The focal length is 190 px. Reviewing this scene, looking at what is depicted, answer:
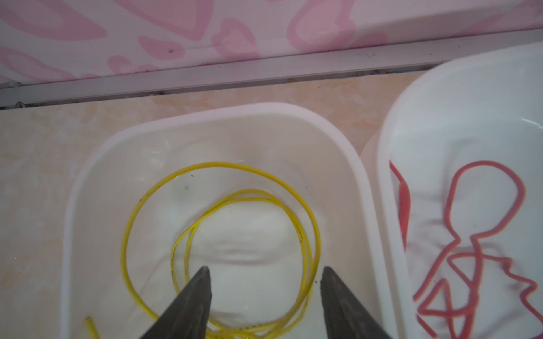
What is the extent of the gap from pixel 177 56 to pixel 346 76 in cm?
16.5

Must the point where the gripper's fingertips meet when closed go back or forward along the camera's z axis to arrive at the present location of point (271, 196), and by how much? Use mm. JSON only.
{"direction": "forward", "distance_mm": 59}

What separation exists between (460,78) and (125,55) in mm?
259

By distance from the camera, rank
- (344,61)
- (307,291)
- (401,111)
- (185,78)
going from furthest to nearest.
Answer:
1. (185,78)
2. (344,61)
3. (307,291)
4. (401,111)

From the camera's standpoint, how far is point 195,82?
19.7 centimetres

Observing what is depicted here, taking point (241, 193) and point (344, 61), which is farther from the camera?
point (344, 61)

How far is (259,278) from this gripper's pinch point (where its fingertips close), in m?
0.063

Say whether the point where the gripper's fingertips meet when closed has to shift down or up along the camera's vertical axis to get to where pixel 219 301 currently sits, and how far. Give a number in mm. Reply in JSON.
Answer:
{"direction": "down", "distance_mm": 48}

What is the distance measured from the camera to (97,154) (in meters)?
0.109

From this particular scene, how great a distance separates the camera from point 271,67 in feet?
0.619

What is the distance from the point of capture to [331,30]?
16.3 cm

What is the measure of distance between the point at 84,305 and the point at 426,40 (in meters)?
0.308

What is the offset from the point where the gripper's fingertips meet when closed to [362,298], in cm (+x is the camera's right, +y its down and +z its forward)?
(5.5, 1.5, 1.0)

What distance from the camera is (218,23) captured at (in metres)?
0.157

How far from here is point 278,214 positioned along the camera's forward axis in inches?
5.97

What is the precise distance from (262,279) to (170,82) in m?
0.199

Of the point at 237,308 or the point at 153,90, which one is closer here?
the point at 237,308

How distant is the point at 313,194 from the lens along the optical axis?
144 mm

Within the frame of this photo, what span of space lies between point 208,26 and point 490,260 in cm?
26.4

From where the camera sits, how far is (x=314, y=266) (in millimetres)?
143

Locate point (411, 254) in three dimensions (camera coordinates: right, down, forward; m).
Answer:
(0.105, 0.056, 0.135)

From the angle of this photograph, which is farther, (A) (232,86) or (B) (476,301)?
(A) (232,86)

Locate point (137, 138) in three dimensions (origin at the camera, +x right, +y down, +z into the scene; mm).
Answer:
(-72, -17, 108)

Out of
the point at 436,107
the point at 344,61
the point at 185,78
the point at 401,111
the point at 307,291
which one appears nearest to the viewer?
the point at 401,111

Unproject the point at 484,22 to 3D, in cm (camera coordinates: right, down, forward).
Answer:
(18.1, -11.3, 15.6)

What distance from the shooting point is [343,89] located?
159mm

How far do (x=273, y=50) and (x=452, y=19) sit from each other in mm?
146
